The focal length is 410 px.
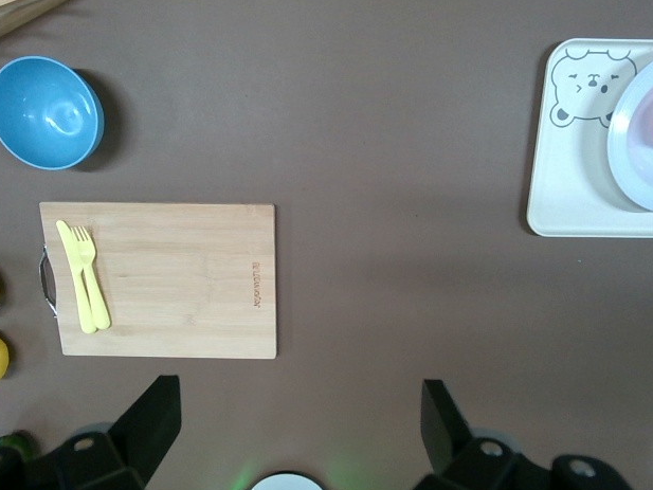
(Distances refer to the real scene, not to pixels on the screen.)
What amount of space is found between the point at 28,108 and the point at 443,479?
2.125 feet

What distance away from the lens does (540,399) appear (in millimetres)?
664

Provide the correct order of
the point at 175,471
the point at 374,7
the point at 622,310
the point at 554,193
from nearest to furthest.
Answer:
the point at 374,7, the point at 554,193, the point at 622,310, the point at 175,471

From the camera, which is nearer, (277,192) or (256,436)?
(277,192)

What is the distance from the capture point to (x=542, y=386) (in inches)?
25.92

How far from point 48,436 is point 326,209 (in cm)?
59.7

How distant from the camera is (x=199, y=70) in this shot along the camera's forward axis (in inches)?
21.48

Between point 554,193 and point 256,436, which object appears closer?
point 554,193

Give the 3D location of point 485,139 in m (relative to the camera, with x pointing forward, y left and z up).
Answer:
(0.571, -0.222, 0.148)

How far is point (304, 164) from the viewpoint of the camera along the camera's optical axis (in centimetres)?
57.6

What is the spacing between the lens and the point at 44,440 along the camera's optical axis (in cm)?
67.5

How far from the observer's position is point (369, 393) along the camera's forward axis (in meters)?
0.659

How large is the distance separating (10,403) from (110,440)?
737 millimetres

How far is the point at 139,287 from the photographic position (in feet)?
1.977

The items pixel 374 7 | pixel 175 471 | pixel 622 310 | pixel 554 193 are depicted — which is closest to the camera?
pixel 374 7

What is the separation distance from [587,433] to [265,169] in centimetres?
68.0

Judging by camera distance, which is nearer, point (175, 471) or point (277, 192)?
point (277, 192)

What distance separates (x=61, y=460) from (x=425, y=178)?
545mm

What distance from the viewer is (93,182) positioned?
57.8cm

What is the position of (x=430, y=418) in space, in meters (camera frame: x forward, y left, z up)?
(0.136, -0.035, -0.058)

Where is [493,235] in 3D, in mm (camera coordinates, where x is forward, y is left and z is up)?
(602, -246, 14)

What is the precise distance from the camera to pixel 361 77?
0.550 metres

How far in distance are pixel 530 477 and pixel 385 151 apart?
509 millimetres
